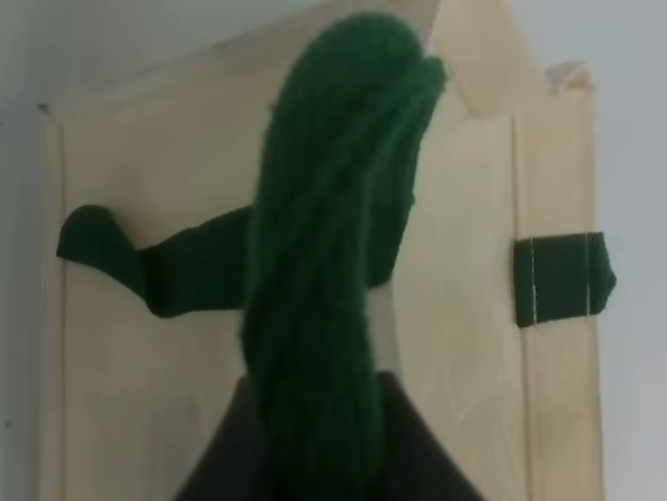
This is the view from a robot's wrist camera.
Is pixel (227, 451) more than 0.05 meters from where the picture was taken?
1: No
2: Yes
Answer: 2
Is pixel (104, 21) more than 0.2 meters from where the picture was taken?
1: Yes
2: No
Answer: 1
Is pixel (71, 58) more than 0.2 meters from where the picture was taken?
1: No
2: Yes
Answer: 2
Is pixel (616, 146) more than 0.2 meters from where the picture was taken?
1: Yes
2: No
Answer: 1
